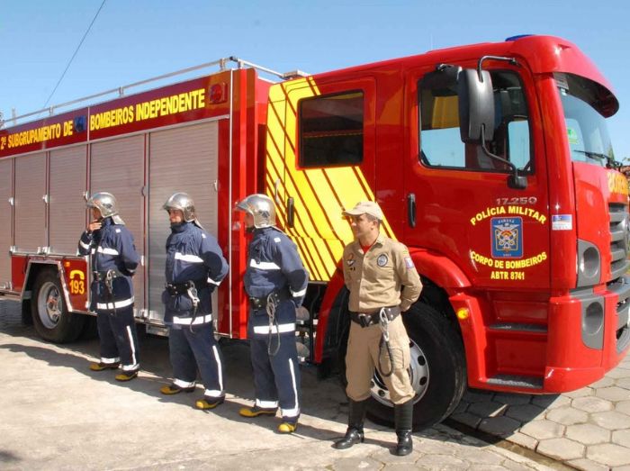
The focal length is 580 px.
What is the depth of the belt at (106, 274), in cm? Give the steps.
Edge pixels: (91, 278), (124, 275)
True size ≈ 31.7 cm
Size in pixels = √((124 − 91)² + (278 − 275)²) = 33 px
Distance from the camera = focal length × true size / size in pixels = 580 × 31.7 / 33 = 557.2 cm
